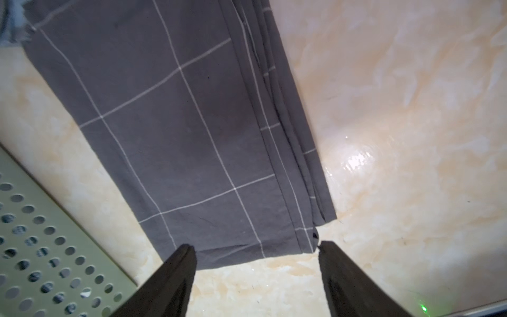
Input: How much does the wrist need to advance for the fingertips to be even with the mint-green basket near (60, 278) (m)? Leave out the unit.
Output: 0.057
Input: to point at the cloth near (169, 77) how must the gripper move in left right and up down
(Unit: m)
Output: 0.069 left, 0.078 up
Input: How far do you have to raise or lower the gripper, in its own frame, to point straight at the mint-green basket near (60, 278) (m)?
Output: 0.113 down
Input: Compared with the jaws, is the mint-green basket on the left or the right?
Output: left
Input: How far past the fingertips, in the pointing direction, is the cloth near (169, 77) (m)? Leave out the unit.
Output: 0.092
